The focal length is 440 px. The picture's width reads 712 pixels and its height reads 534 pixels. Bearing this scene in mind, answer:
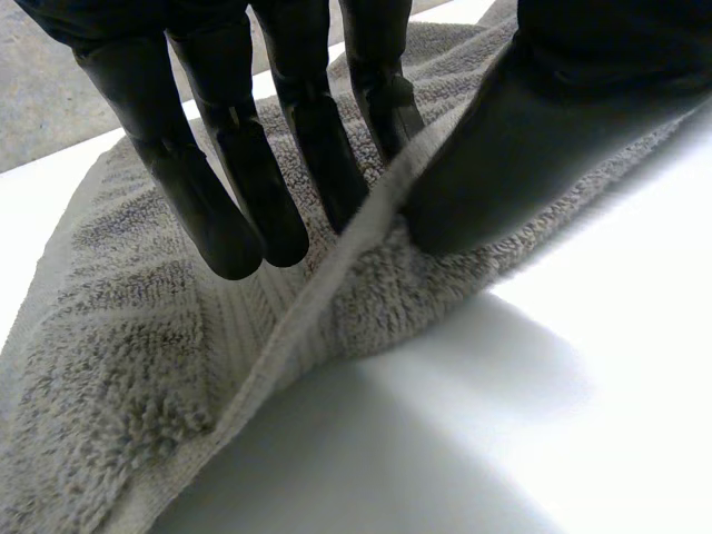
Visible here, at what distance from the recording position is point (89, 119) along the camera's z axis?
21.71 inches

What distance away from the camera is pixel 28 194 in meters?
0.451

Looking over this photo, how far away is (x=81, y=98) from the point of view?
1.772 feet

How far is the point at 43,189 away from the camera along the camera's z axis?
451 millimetres

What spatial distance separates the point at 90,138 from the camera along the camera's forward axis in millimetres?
558

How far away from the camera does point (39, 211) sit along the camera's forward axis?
1.354 ft

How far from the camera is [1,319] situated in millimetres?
292

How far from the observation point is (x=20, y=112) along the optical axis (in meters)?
0.510

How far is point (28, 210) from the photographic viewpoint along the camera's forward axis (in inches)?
16.50
